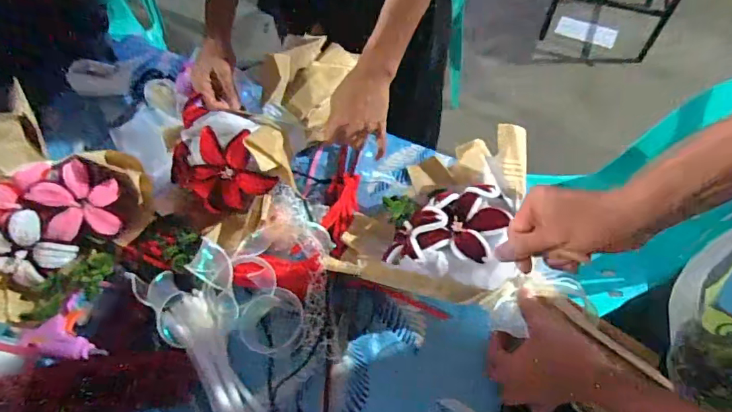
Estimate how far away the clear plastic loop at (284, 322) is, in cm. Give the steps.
Opposite edges: (275, 287), (275, 356)
Physical size: about 9.1 cm
Apparent size = 356 - 287 = 69 px
Focal length: about 470 px
Distance = focal length * physical size / apparent size = 470 * 9.1 / 69 = 62.0 cm
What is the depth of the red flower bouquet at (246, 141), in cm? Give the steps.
Opposite edges: (178, 75), (345, 75)
Physical size: about 25.1 cm
Apparent size = 345 - 178 = 167 px
Distance = focal length * physical size / apparent size = 470 * 25.1 / 167 = 70.6 cm
